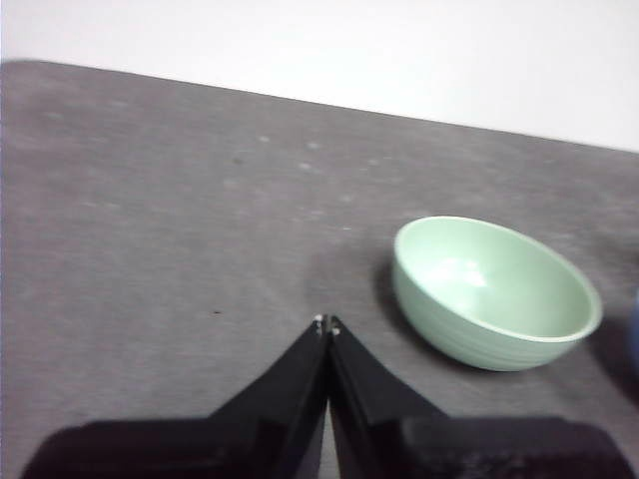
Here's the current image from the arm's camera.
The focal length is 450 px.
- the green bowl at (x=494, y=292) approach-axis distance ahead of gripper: 21 centimeters
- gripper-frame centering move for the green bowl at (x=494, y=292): right 13 centimeters / down 10 centimeters
